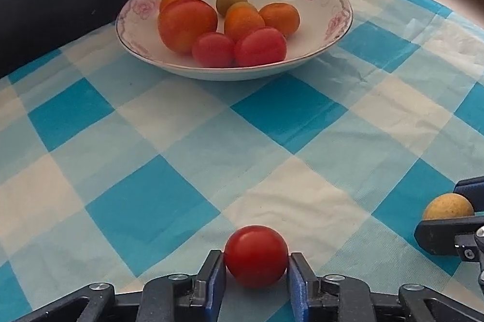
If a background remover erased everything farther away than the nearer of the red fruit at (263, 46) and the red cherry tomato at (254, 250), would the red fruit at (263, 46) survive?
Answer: no
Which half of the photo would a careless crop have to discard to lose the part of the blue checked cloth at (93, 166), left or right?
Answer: left
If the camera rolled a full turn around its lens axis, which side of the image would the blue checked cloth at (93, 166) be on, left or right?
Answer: left
